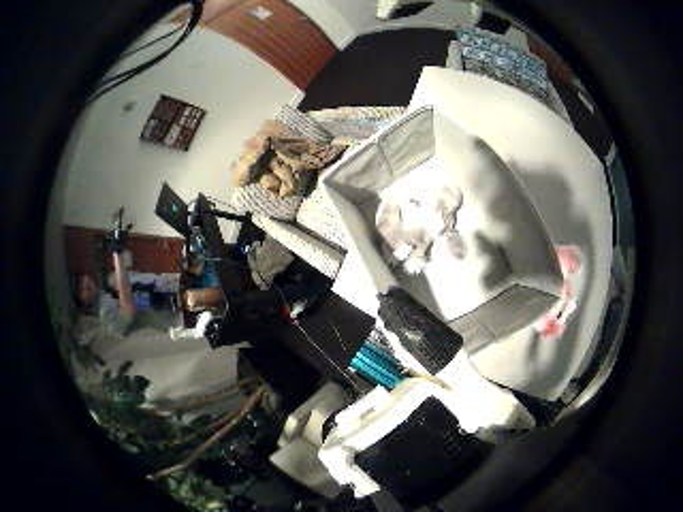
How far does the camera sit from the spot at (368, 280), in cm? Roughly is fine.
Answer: approx. 20 cm
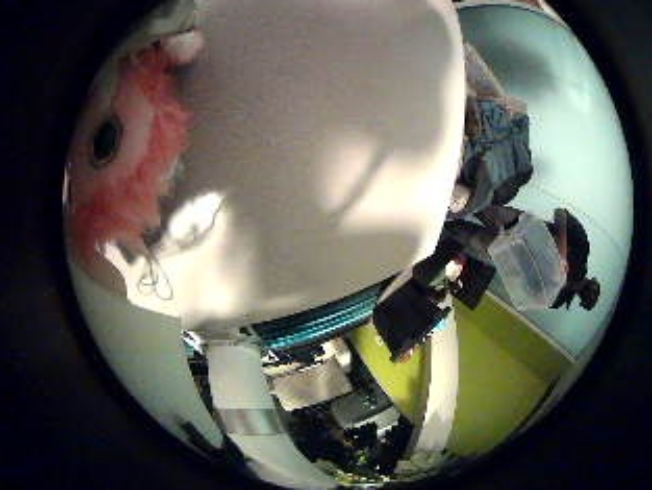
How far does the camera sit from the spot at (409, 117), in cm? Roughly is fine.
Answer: approx. 9 cm
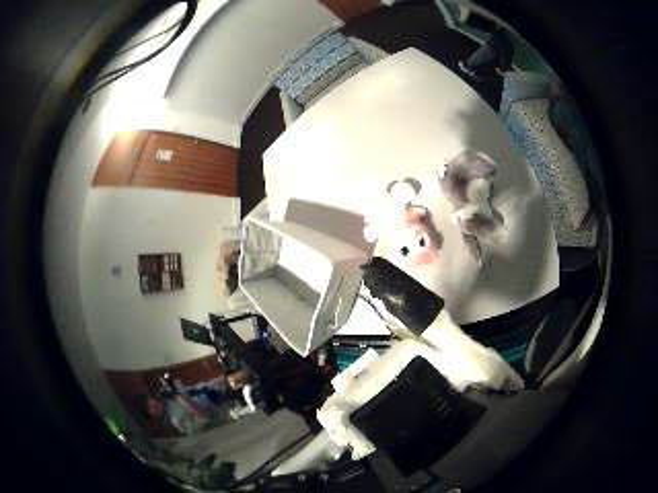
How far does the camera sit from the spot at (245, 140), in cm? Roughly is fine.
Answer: approx. 287 cm
